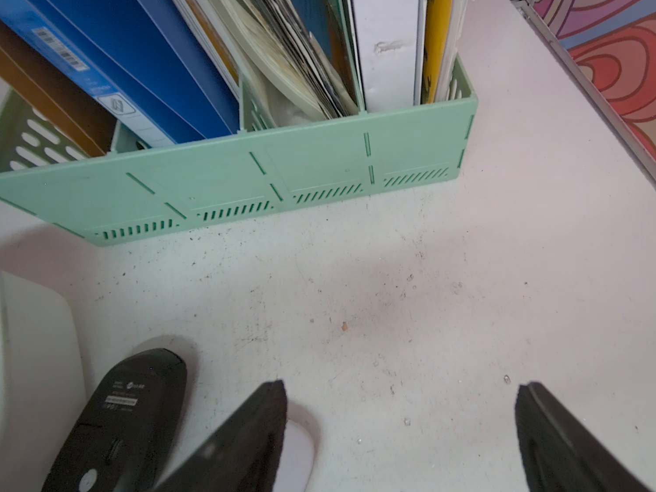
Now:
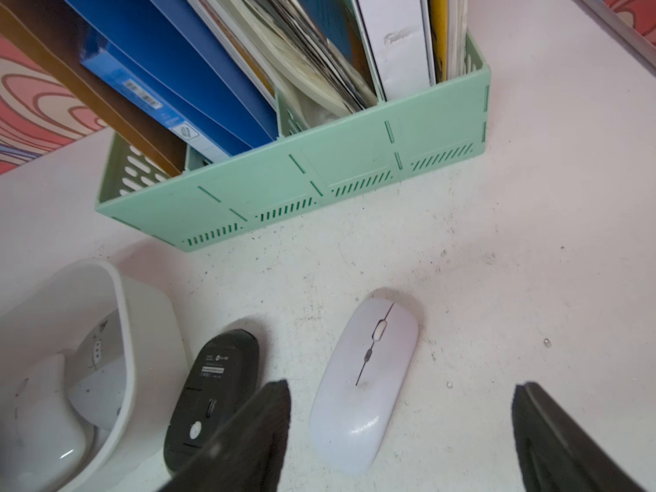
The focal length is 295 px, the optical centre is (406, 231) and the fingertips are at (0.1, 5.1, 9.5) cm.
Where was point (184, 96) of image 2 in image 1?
[122, 64]
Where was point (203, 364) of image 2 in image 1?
[109, 392]
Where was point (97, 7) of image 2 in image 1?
out of view
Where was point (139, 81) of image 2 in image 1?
[57, 32]
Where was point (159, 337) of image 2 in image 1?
[49, 352]
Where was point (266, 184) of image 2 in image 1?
[216, 181]
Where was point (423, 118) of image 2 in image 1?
[404, 136]
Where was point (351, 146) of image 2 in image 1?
[323, 153]
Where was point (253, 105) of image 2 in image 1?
[210, 89]
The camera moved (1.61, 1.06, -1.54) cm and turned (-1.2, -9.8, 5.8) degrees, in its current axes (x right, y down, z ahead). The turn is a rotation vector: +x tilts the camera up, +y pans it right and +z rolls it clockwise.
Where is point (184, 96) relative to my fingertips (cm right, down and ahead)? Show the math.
Same point in image 1: (122, 64)
Lens distortion: small
Without the rotation = (122, 64) rotated by (1.2, 9.8, -5.8) degrees = (191, 103)
Disparity in x = 191 - 184 = 7 px, too small to triangulate
Depth ≈ 20.4 cm
Right of the camera ≈ -15.4 cm
Down from the camera ≈ -8.7 cm
From the fingertips = (right, down, depth) - fingertips = (-15.4, -8.7, 20.4) - (0.1, 5.1, 9.5) = (-15.5, -13.8, 10.9) cm
Between the fingers? no
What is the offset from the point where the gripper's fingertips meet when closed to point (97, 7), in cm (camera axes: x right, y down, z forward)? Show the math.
Same point in image 1: out of view, so can't triangulate
Depth ≈ 16.2 cm
Right of the camera ≈ -17.0 cm
Down from the camera ≈ -11.5 cm
From the fingertips = (right, down, depth) - fingertips = (-17.0, -11.5, 16.2) - (0.1, 5.1, 9.5) = (-17.1, -16.6, 6.7) cm
Between the fingers? no
